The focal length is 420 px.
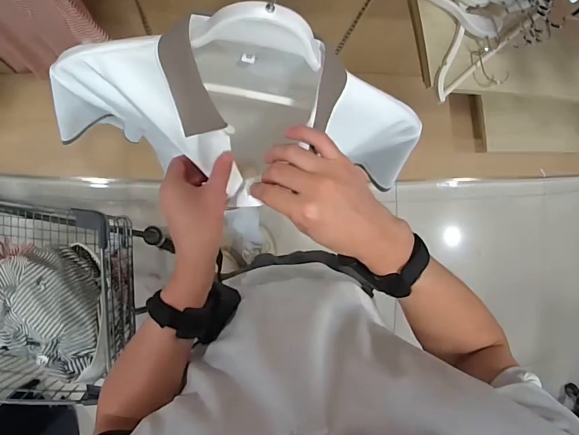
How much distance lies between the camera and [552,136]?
1.418 metres

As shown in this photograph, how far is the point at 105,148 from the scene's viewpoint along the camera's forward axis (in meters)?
1.279

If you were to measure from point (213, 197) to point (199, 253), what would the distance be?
0.060 meters

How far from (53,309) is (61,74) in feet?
1.557

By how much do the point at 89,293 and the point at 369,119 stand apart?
592 millimetres

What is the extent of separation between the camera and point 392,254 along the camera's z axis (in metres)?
0.393

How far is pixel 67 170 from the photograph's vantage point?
1343 millimetres

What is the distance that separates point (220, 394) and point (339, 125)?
281 millimetres

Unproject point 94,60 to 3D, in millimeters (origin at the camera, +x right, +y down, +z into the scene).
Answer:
(-199, -158, 374)

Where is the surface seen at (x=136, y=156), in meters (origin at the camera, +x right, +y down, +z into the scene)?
(-0.535, -0.205, 1.387)

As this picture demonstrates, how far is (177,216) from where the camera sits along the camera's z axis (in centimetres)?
40.5

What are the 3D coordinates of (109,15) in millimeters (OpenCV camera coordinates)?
(-498, -560, 993)

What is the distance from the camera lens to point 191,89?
38.8cm

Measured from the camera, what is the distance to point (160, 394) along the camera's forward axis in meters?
0.388

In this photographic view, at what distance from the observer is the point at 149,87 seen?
39.1cm

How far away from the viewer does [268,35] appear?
336 mm
